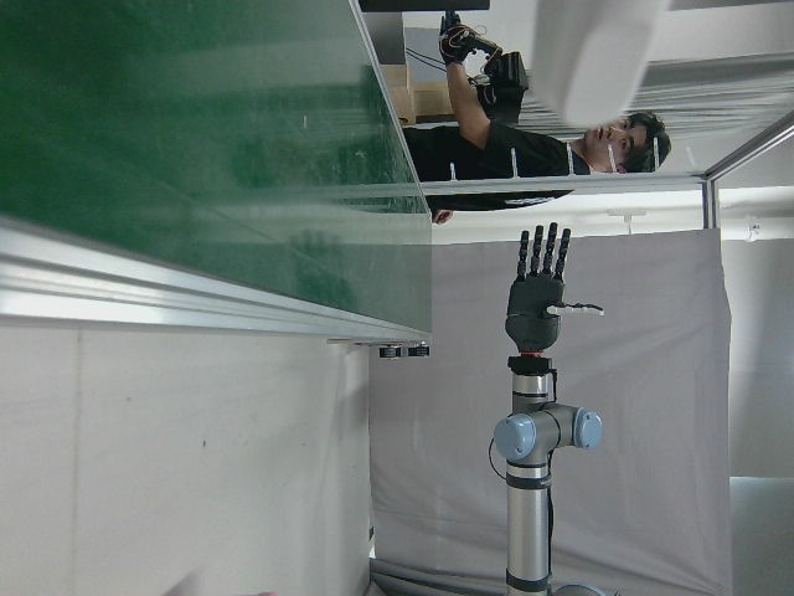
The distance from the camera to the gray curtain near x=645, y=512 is 1.47 meters.
